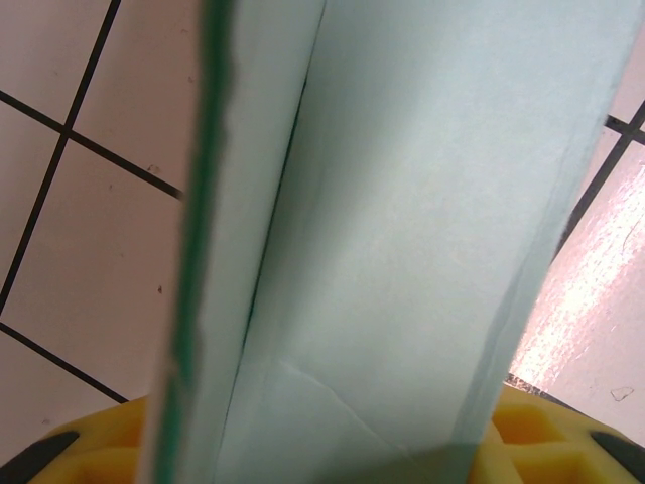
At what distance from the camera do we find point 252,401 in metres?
0.061

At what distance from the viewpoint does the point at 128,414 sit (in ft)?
0.228

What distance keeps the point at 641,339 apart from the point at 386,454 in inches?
5.48

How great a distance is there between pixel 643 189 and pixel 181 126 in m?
0.177

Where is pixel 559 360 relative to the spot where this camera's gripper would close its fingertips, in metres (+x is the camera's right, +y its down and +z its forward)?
(0.091, 0.010, 0.058)

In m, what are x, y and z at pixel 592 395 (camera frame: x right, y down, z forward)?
(0.104, 0.058, 0.151)

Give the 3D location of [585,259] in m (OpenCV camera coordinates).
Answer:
(0.098, 0.006, 0.146)

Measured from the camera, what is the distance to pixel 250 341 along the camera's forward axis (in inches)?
2.36

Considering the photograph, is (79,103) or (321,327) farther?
(79,103)

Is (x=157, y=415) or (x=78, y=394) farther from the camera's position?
(x=78, y=394)

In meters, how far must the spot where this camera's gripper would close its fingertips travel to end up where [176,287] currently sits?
0.104

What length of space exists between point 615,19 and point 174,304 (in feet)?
0.558

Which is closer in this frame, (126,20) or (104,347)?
(126,20)

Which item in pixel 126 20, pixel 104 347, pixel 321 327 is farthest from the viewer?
pixel 104 347

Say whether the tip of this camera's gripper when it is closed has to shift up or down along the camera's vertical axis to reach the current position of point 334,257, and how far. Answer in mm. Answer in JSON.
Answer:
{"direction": "up", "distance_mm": 32}

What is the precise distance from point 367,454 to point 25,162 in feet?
0.640

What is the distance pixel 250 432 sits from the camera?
62mm

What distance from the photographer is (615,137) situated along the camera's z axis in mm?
140

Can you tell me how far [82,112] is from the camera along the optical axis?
17.1cm

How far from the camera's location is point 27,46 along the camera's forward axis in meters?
0.171

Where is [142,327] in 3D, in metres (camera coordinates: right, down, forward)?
(-0.080, 0.037, 0.179)

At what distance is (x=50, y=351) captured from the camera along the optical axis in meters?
0.188

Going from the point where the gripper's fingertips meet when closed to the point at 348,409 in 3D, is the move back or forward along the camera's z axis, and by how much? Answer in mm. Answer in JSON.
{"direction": "back", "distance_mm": 34}

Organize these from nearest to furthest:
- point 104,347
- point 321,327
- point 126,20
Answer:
point 321,327
point 126,20
point 104,347

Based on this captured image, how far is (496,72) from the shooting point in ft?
0.167

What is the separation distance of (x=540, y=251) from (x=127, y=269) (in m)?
0.169
